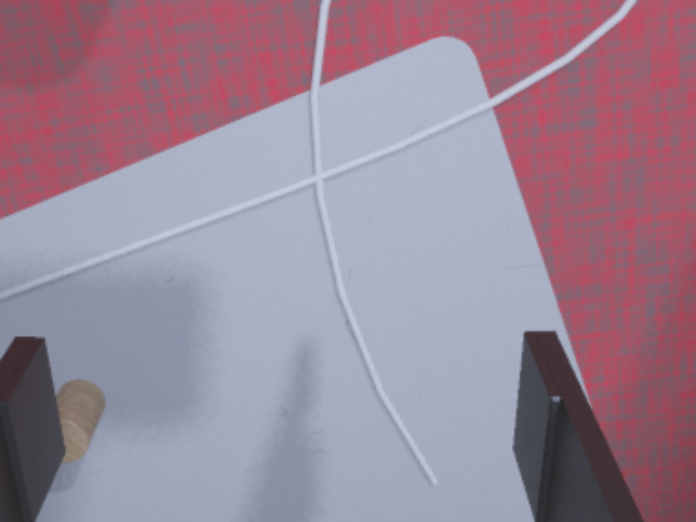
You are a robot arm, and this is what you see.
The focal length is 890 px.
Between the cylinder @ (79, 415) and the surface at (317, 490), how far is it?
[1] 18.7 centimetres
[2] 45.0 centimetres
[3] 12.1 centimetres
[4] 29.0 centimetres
[3]

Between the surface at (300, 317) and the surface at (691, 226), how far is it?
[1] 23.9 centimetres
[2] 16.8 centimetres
[2]

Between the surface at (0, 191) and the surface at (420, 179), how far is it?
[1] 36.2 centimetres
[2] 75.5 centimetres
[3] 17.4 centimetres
[3]

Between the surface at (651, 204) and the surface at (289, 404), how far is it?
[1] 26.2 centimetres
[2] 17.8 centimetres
[2]

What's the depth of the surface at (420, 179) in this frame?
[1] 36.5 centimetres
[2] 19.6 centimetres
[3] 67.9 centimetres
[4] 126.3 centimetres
[1]

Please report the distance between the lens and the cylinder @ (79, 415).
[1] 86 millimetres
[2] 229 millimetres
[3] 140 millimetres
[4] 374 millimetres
[4]

